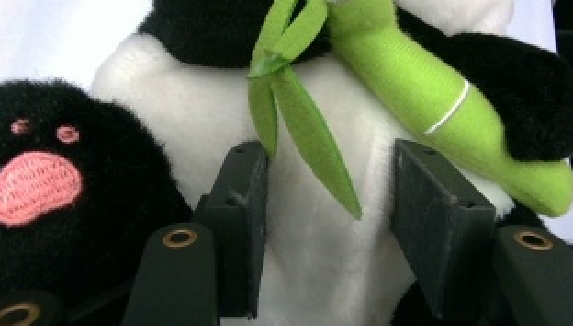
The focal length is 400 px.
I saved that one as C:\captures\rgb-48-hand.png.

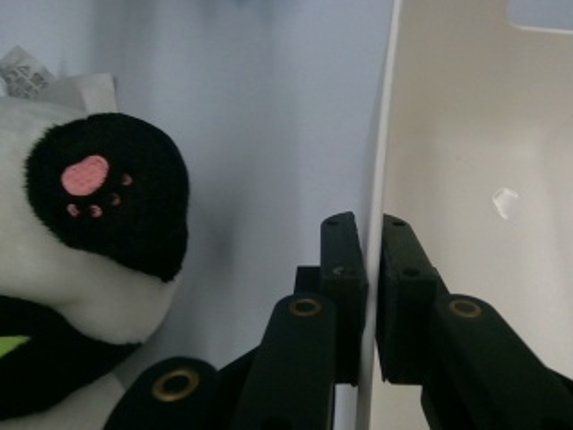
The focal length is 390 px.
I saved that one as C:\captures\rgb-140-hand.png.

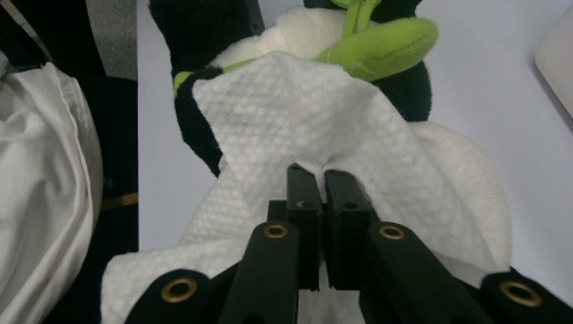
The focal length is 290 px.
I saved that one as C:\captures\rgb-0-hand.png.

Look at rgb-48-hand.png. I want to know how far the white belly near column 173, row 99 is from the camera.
3.9 in.

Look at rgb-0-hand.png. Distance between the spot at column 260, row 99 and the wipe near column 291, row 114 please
Best guess: 0.5 in.

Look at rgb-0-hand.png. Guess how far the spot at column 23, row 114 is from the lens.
Maybe 10.6 in.

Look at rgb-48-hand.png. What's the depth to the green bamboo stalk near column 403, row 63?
Around 3.3 in.

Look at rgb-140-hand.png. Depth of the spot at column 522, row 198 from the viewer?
Looks like 8.1 in.

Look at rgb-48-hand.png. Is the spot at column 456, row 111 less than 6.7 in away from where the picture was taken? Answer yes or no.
yes

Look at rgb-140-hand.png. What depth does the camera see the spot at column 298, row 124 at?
9.5 in.

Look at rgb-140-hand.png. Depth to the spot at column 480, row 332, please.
I'd say 2.4 in.

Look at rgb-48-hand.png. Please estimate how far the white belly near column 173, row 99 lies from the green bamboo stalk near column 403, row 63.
Roughly 2.2 in in a straight line.

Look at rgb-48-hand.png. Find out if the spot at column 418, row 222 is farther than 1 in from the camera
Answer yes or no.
yes

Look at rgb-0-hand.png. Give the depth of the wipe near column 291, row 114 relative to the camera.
Depth: 4.1 in.

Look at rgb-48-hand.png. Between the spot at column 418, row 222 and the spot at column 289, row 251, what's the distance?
Approximately 1.3 in.

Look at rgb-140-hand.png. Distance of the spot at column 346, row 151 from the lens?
It's 9.2 in away.

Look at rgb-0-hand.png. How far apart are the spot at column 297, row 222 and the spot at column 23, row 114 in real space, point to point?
Around 12.5 in.

